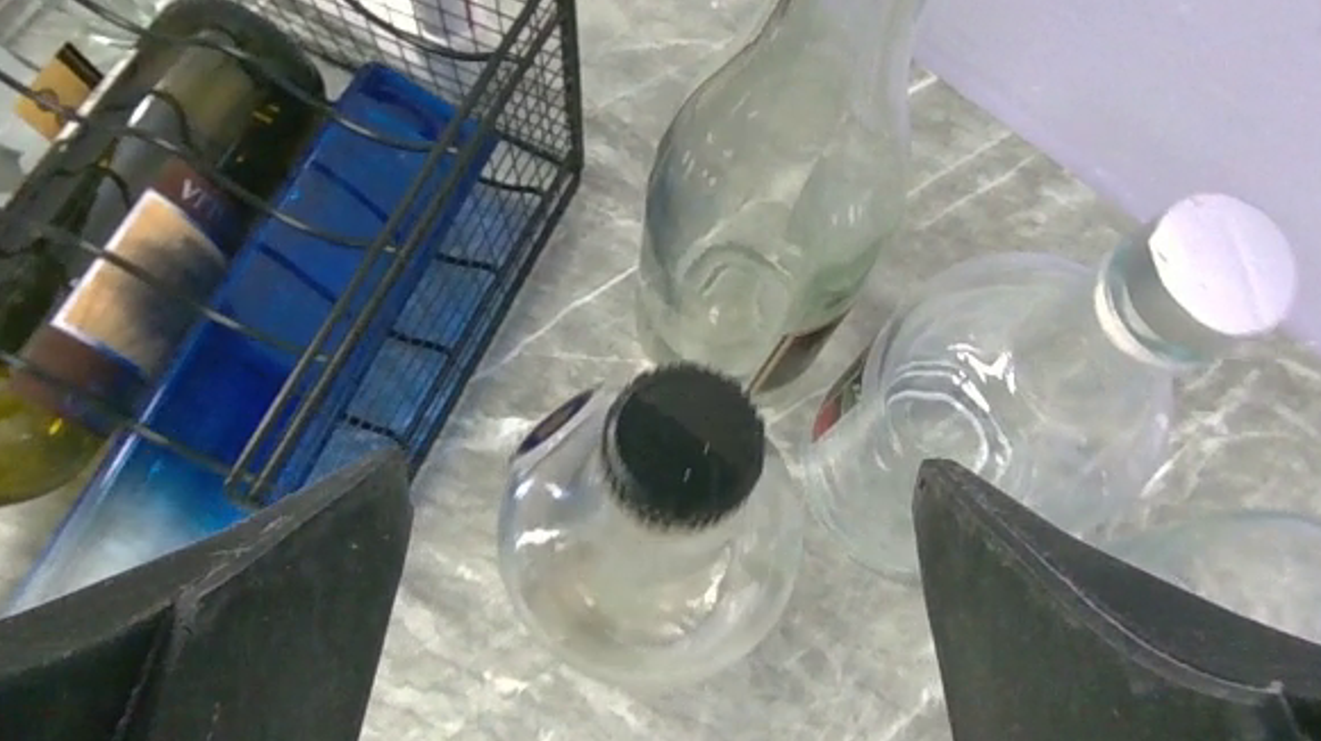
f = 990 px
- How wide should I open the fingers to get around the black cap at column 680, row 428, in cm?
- 2.8 cm
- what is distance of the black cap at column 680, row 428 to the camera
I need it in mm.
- 171 mm
